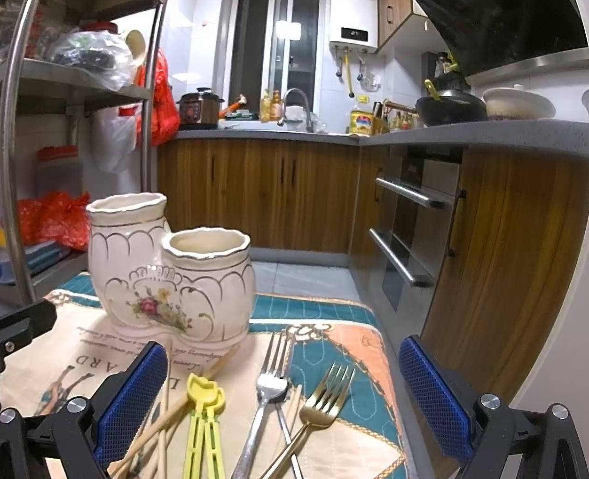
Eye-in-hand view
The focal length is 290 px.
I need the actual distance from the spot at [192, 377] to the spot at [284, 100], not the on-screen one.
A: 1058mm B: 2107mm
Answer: B
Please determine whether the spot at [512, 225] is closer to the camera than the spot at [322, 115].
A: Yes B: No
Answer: A
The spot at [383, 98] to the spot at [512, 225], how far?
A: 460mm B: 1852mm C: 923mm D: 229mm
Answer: B
